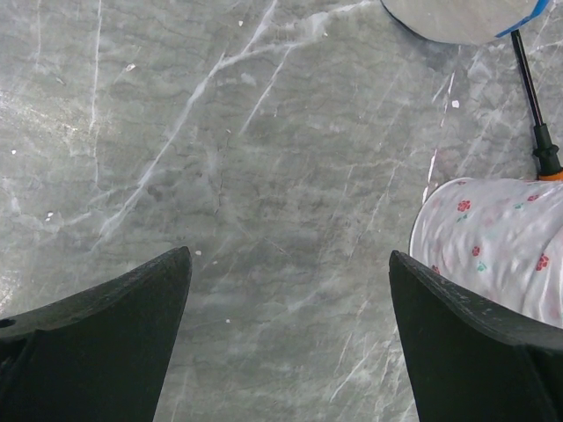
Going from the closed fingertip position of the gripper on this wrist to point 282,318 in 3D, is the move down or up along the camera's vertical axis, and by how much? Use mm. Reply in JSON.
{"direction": "down", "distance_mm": 48}

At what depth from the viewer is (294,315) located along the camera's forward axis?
0.238 meters

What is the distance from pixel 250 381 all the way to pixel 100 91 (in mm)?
180

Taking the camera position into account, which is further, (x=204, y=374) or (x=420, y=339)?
(x=204, y=374)

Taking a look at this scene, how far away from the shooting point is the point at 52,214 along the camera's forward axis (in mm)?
182

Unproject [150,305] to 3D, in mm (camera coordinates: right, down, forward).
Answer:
(-38, 27, 112)

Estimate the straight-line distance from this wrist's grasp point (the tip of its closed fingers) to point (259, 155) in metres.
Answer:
0.086

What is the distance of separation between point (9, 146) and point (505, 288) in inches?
9.87

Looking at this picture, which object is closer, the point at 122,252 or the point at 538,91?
the point at 122,252

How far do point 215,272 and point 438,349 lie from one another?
144 millimetres

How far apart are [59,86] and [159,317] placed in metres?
0.124

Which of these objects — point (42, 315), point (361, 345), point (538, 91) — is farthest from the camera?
point (538, 91)

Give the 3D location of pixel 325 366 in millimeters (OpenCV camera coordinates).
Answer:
(30, 104, 252)

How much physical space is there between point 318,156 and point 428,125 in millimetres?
92

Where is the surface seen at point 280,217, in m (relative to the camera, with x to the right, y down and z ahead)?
(0.000, 0.004, 0.227)

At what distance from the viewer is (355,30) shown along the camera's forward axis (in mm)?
233

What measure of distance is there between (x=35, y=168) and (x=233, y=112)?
97 millimetres

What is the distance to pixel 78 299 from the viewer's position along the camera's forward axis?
9.5 cm

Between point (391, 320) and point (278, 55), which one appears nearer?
point (278, 55)

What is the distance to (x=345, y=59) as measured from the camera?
0.761ft

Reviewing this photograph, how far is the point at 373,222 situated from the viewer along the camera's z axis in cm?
25.4

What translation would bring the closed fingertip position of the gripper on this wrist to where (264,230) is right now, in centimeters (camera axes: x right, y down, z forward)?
(-1.3, -0.7, 7.4)

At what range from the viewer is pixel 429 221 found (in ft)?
0.840

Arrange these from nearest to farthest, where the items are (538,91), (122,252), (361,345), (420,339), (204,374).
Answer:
(420,339), (122,252), (204,374), (361,345), (538,91)

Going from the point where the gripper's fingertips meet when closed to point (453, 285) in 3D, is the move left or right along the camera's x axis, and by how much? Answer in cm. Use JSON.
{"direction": "right", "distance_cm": 4.6}

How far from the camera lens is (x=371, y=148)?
9.69 inches

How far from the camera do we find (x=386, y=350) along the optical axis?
27.1 cm
